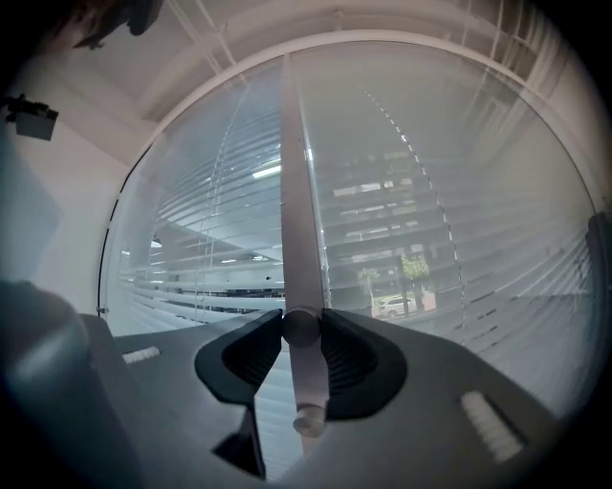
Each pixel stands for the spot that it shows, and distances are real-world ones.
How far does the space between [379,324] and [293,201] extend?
4.36 inches

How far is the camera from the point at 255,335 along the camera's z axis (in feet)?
0.225

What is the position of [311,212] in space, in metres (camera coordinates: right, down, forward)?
(0.007, -0.023, 0.122)

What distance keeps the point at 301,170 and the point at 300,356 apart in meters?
0.166

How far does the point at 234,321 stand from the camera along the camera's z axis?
7.1cm

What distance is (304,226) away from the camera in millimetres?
120

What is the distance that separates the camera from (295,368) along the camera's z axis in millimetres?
98

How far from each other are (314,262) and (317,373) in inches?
3.79

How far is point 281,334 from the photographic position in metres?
0.099

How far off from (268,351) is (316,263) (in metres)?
0.073

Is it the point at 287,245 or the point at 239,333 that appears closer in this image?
the point at 239,333

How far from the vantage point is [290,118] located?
0.153m

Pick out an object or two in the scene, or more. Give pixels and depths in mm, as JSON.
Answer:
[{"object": "smooth knob", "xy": [299, 324], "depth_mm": 98}]

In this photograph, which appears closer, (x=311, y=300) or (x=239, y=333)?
(x=239, y=333)

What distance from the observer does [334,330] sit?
0.266ft

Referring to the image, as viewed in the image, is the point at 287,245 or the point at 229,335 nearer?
the point at 229,335

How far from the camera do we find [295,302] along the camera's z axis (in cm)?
10.9

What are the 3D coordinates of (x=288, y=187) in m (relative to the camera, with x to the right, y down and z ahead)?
(-0.014, -0.049, 0.130)
